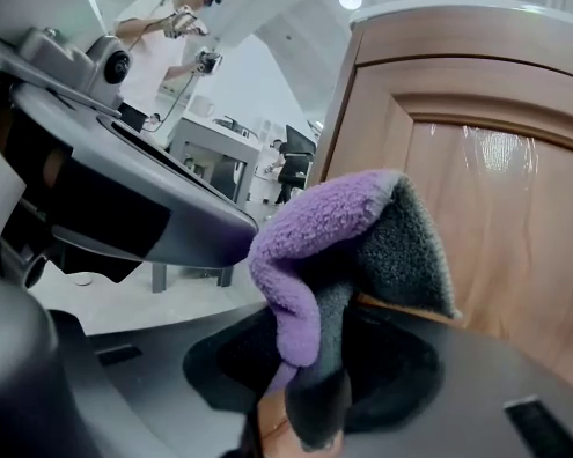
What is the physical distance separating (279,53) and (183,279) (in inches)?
236.98

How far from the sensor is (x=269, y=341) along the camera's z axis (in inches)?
2.99

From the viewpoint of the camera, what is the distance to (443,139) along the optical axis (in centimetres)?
6.7

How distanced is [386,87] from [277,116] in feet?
14.258

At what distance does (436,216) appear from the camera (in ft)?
0.237

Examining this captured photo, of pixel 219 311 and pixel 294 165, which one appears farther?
pixel 294 165

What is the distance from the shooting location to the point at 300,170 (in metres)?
1.516

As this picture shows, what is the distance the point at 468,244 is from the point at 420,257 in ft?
0.114

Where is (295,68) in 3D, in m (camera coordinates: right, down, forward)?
(0.104, -4.859, 4.110)

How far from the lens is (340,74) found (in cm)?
10.8

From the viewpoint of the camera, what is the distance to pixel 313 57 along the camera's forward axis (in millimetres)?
3729

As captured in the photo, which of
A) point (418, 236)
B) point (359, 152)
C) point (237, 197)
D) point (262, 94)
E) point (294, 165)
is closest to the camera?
point (418, 236)

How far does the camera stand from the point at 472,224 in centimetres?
5.8

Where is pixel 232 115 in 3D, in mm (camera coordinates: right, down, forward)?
(-1063, -2060, 2828)

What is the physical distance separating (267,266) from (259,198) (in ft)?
12.983

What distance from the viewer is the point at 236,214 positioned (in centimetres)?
7.6

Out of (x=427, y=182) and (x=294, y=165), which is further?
(x=294, y=165)

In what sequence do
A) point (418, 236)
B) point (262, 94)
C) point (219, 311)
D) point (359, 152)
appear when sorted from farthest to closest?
point (262, 94)
point (219, 311)
point (359, 152)
point (418, 236)

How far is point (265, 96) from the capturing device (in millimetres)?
3215

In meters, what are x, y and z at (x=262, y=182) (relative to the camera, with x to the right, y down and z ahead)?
(-0.560, -1.042, 3.855)

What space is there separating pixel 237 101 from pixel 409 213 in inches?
147.73

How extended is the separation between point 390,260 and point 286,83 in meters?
4.944
